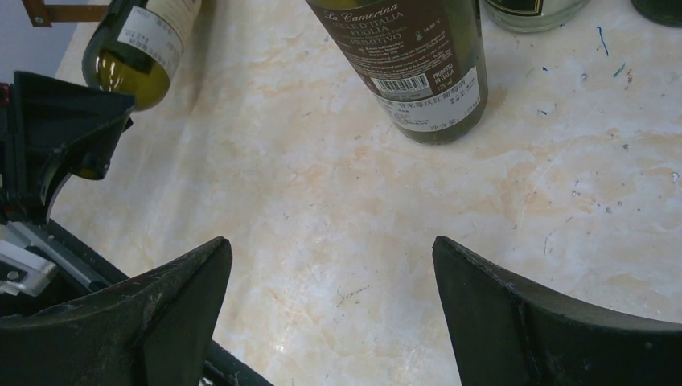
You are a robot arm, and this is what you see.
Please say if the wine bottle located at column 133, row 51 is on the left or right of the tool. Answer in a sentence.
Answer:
For alignment with the wine bottle located at column 133, row 51, the direction of travel is left.
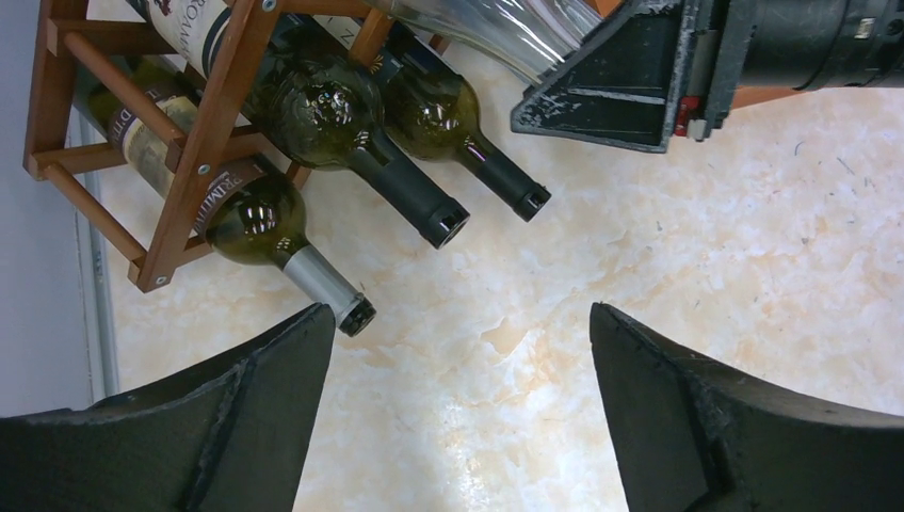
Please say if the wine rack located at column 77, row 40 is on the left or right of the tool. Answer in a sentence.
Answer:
For alignment with the wine rack located at column 77, row 40, the direction of travel is left.
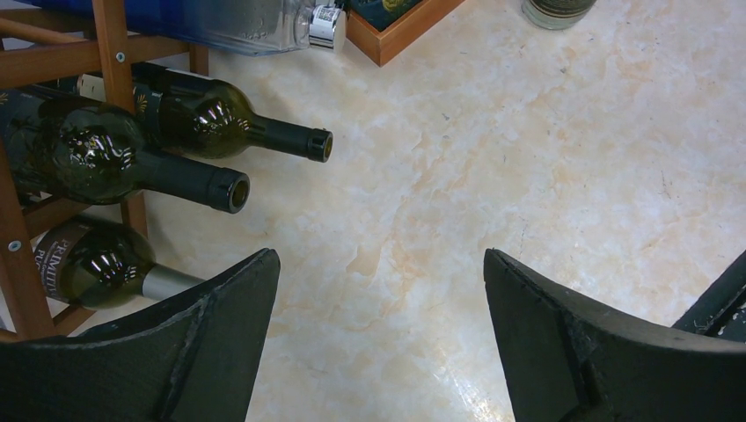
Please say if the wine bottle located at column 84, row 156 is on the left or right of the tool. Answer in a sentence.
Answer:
For alignment with the wine bottle located at column 84, row 156, the direction of travel is left.
